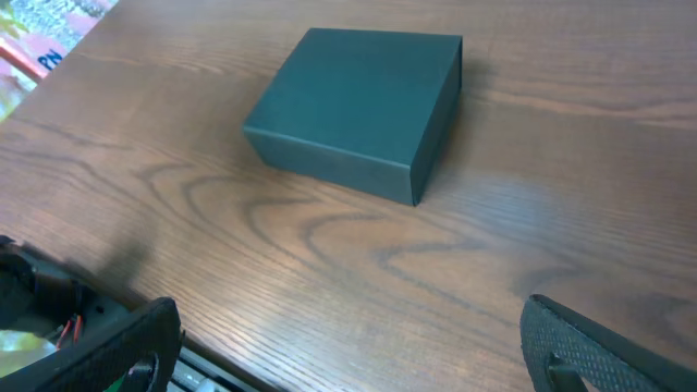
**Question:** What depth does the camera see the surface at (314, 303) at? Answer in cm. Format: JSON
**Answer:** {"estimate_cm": 37.2}

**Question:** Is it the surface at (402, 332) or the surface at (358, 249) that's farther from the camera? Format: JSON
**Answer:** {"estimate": "surface at (358, 249)"}

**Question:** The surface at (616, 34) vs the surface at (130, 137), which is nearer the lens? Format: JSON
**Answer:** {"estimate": "surface at (616, 34)"}

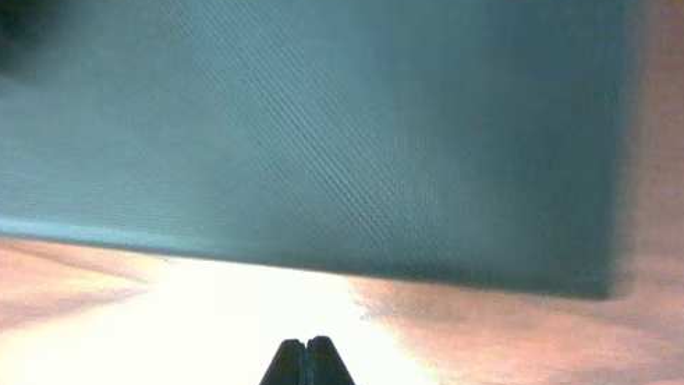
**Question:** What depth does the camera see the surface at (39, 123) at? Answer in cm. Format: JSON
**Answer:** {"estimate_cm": 8.9}

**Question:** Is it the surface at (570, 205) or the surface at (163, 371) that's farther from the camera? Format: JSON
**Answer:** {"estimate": "surface at (163, 371)"}

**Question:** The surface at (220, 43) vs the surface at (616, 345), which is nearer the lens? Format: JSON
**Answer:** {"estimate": "surface at (220, 43)"}

